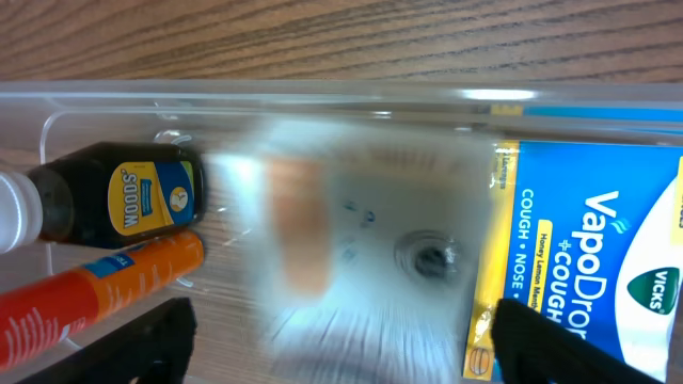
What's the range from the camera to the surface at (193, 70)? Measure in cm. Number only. 21.5
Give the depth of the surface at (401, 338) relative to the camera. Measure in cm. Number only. 20.2
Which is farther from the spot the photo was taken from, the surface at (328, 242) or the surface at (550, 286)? surface at (328, 242)
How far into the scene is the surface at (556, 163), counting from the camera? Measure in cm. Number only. 13.8
